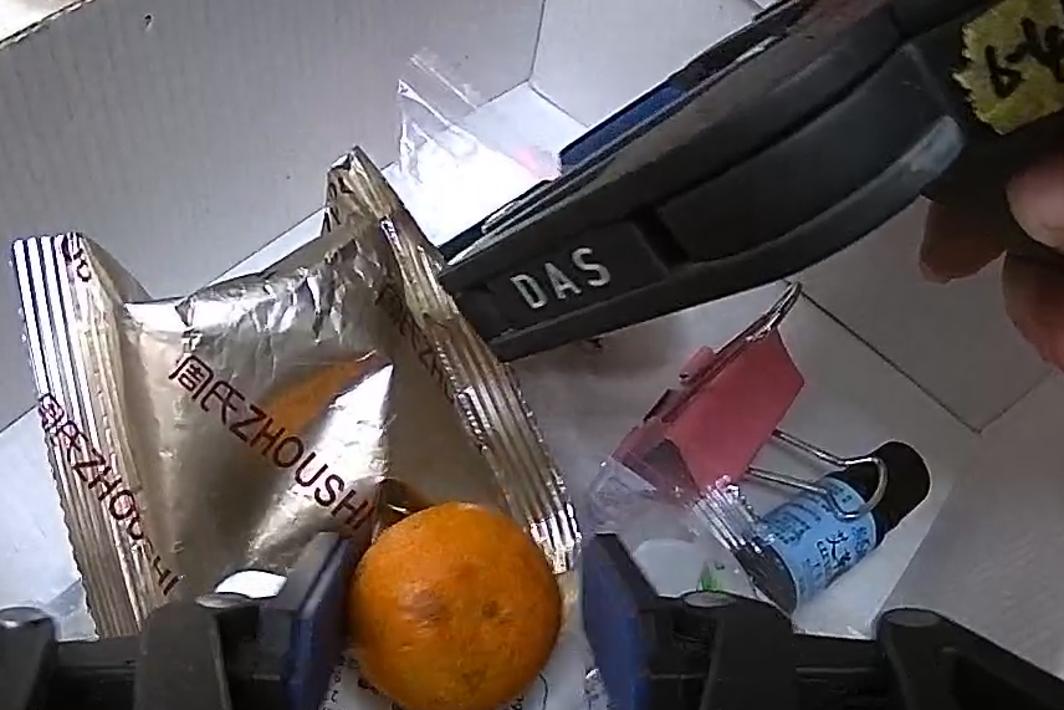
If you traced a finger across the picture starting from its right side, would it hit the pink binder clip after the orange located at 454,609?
no

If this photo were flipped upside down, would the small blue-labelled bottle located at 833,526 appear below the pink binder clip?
no

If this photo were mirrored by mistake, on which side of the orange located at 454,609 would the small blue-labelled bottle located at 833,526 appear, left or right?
left

